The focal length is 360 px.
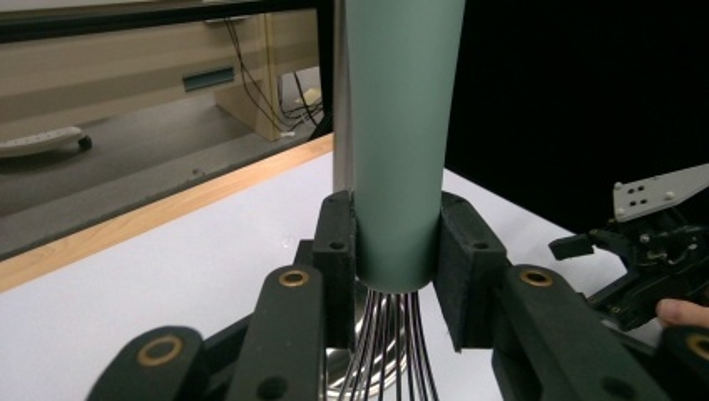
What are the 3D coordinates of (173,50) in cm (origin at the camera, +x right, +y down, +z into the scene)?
(-63.6, -52.5, 126.2)

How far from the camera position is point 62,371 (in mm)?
308

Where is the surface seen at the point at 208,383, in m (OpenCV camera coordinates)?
(-0.025, 0.031, 0.061)

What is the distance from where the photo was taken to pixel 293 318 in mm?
60

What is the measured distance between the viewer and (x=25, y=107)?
1091mm

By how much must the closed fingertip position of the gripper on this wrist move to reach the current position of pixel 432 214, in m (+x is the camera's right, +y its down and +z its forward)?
(0.010, -0.004, -0.023)

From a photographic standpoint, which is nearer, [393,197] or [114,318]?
[393,197]

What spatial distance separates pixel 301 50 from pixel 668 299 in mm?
1530

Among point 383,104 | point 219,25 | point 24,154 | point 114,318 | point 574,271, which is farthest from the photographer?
point 24,154

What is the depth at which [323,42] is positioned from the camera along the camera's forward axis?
1.346 metres

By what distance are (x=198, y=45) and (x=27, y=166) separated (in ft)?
2.999

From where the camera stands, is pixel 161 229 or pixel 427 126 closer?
pixel 427 126

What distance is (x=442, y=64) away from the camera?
7.6 cm

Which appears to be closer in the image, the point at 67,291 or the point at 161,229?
the point at 67,291

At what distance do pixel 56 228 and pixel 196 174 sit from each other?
500 millimetres

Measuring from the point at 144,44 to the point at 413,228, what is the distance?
4.657ft

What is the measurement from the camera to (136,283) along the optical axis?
38.2cm

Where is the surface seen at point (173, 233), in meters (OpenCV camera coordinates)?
(-0.222, 0.039, 0.442)

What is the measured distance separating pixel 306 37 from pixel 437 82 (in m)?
1.619

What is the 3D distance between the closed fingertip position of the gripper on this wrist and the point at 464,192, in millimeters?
450

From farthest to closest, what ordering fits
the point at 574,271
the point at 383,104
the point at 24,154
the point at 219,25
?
the point at 24,154, the point at 219,25, the point at 574,271, the point at 383,104

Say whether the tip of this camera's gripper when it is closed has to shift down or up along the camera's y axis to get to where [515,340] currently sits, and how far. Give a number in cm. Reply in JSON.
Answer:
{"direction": "down", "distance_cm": 1.9}

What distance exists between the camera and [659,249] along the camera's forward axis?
0.293 metres

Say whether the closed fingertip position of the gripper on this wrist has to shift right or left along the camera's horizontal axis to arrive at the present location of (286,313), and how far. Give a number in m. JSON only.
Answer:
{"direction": "left", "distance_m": 0.021}

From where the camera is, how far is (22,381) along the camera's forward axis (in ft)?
0.986

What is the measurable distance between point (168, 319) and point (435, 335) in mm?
261

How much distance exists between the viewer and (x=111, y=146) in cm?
164.3
